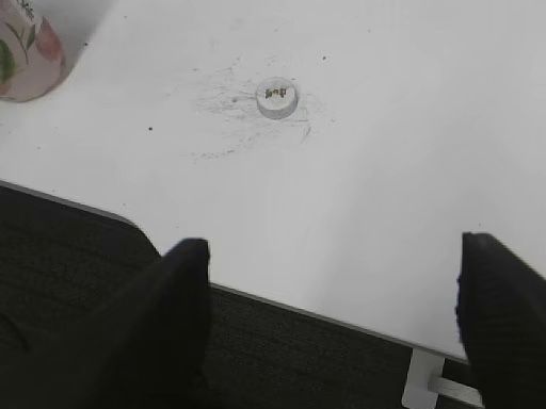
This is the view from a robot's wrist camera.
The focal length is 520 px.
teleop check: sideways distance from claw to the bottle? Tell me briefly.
For the bottle: 19.9 cm left.

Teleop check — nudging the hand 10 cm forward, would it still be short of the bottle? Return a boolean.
true

